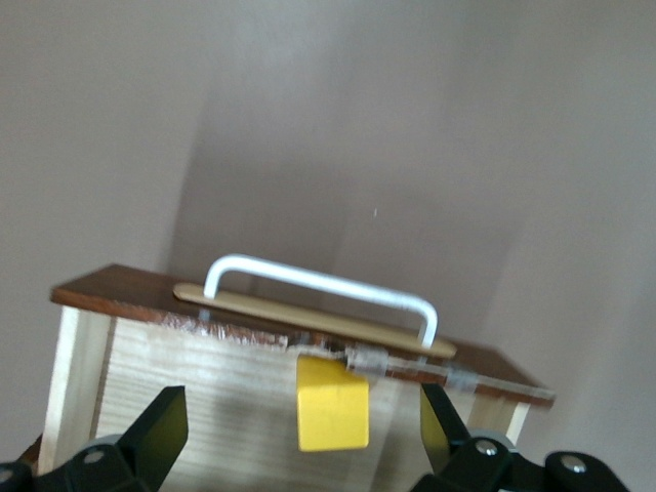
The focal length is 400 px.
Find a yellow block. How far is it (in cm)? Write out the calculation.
Pixel: (331, 395)
Edge pixels: (332, 361), (332, 449)
Apparent size = 449 - 361 = 88 px
True size: about 5.8 cm
Depth = focal length * true size / apparent size = 400 * 5.8 / 88 = 26.4 cm
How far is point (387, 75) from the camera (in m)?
0.386
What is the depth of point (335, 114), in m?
0.390
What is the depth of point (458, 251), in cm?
43.0
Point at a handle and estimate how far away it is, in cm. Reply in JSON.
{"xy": [324, 282], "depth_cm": 27.2}
